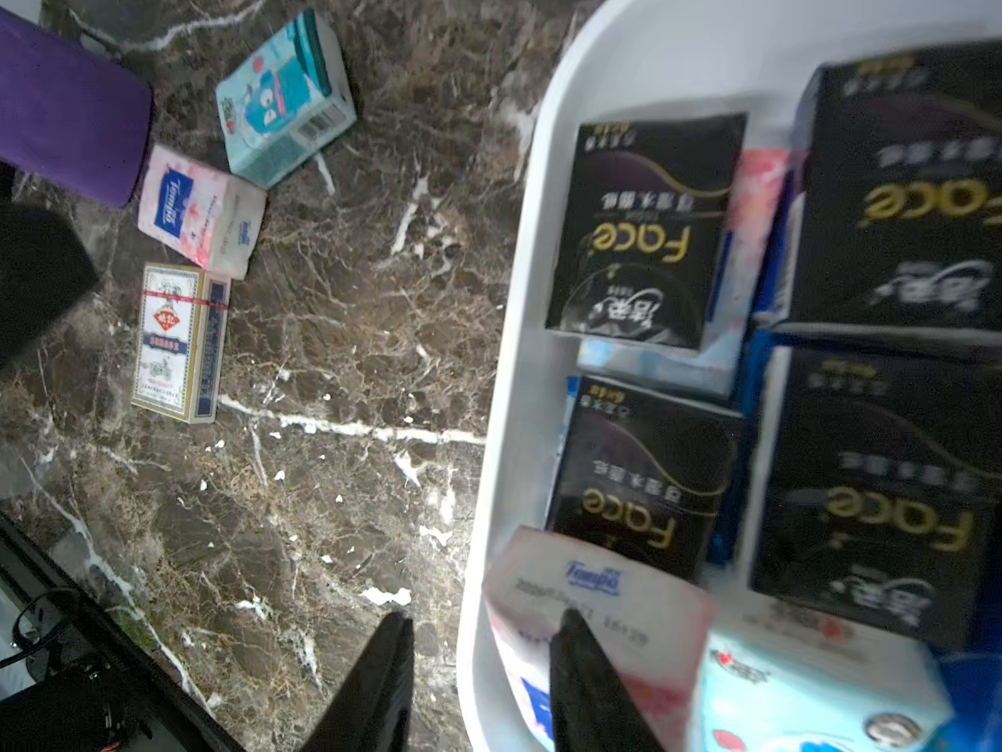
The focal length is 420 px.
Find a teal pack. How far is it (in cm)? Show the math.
Position in the image: (284, 100)
Endpoints: (226, 147), (341, 57)
Span in pixels = sqrt((341 - 226)^2 + (147 - 57)^2) = 146 px
True span: about 7.7 cm
Distance from the camera = focal length * true span / span in pixels = 420 * 7.7 / 146 = 22.2 cm
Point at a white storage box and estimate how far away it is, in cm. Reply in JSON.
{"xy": [659, 58], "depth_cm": 12.9}
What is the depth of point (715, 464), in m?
0.117
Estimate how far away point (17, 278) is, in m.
0.073
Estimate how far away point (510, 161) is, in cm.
19.8
